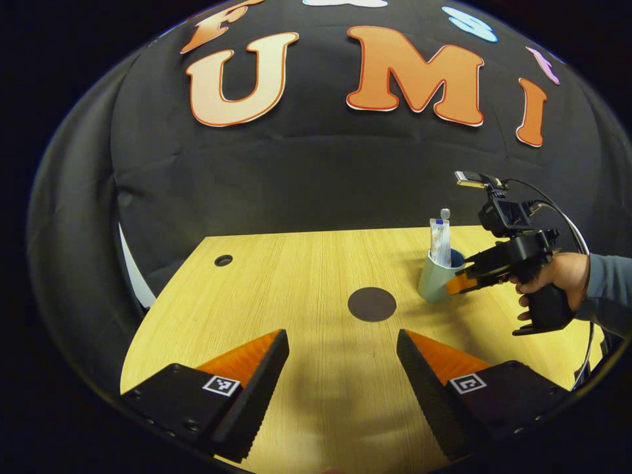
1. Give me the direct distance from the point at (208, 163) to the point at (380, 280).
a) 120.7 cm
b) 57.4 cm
b
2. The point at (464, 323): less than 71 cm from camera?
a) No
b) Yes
b
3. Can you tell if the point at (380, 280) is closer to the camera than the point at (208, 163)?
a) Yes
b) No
a
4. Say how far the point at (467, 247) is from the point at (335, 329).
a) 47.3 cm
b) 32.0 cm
a
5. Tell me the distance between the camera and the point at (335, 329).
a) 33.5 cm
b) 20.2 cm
a
